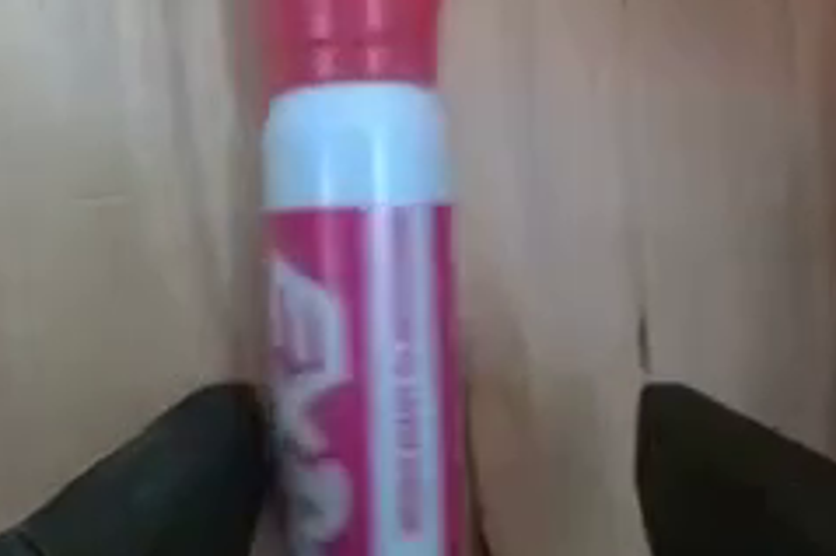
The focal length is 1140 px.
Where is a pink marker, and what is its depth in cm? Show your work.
Location: (362, 361)
Endpoints: (265, 314), (454, 307)
Size in the image = sqrt((454 - 265)^2 + (314 - 307)^2) = 189 px
Real size: about 1.4 cm
Depth = focal length * real size / size in the image = 1140 * 1.4 / 189 = 8.4 cm
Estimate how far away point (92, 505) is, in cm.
7.4
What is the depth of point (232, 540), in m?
0.084
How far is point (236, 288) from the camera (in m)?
0.092
